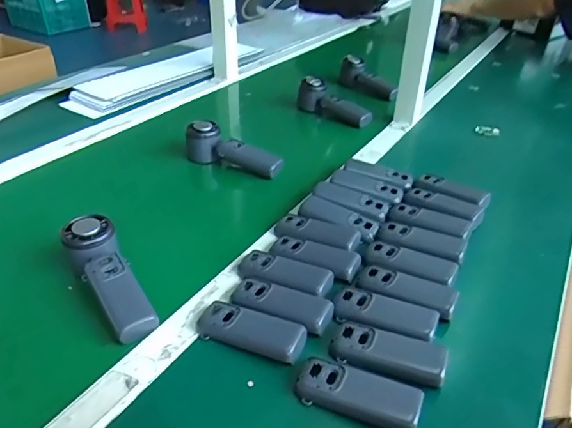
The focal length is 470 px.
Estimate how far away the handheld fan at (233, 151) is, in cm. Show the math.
Opposite edges: (185, 137), (283, 160)
True span ≈ 15.9 cm
Span in pixels = √((283 - 185)² + (160 - 137)²) = 101 px
Depth = focal length · true span / span in pixels = 470 · 15.9 / 101 = 74.0 cm
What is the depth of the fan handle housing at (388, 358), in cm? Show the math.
Opposite edges: (331, 340), (446, 368)
True span ≈ 11.0 cm
Span in pixels = √((446 - 331)² + (368 - 340)²) = 118 px
Depth = focal length · true span / span in pixels = 470 · 11.0 / 118 = 43.8 cm
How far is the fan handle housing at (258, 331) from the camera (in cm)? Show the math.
Opposite edges: (201, 314), (303, 347)
True span ≈ 10.4 cm
Span in pixels = √((303 - 201)² + (347 - 314)²) = 107 px
Depth = focal length · true span / span in pixels = 470 · 10.4 / 107 = 45.7 cm
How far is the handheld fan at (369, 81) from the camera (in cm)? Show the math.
Opposite edges: (340, 68), (397, 89)
True span ≈ 13.2 cm
Span in pixels = √((397 - 340)² + (89 - 68)²) = 61 px
Depth = focal length · true span / span in pixels = 470 · 13.2 / 61 = 101.7 cm
